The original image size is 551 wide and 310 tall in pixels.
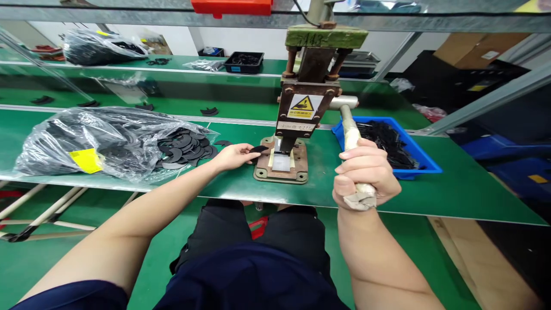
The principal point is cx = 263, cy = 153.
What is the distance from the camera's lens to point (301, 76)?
0.187 m

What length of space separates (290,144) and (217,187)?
10.66 inches

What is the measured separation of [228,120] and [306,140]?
34.2cm

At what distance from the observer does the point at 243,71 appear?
1.013m

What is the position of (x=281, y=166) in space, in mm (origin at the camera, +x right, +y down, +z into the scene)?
(53, 49, 396)

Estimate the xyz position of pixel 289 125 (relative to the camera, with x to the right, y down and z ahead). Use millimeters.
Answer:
(54, -76, 274)

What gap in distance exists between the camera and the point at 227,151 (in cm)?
36.3

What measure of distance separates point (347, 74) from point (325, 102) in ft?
3.528

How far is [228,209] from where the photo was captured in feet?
1.815

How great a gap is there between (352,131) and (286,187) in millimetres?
274

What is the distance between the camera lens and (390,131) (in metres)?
0.525

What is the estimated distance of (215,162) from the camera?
33.7cm

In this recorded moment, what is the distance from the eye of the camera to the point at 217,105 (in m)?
2.918

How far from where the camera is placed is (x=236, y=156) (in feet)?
1.191

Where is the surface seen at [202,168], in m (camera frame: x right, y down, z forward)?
(-0.140, 0.046, 0.321)

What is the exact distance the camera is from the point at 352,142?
21.8 centimetres
